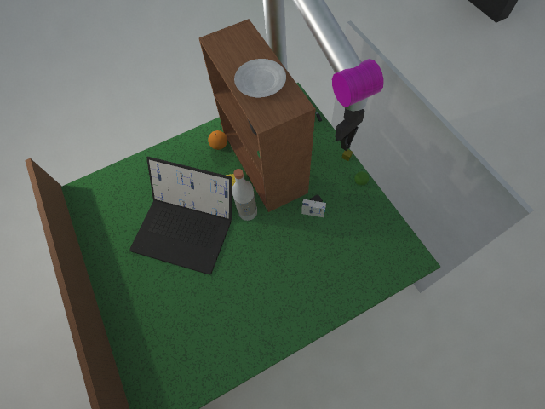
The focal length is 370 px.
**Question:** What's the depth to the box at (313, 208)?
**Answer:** The z-distance from the camera to the box at (313, 208) is 1.40 m.

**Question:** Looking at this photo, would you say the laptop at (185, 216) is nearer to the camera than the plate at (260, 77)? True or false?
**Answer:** false

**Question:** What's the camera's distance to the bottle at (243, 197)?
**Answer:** From the viewpoint of this photo, the bottle at (243, 197) is 1.29 m away.

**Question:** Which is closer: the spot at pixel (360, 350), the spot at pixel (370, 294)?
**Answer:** Checking the spot at pixel (360, 350) against the spot at pixel (370, 294), the one with less depth is the spot at pixel (370, 294).

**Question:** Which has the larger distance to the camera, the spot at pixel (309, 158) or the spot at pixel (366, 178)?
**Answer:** Of the spot at pixel (309, 158) and the spot at pixel (366, 178), the one sitting further away is the spot at pixel (366, 178).

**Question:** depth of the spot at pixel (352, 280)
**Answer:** Looking through the camera, the spot at pixel (352, 280) is about 1.34 m away.

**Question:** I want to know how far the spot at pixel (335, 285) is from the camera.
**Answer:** The spot at pixel (335, 285) lies at roughly 1.33 m from the camera.

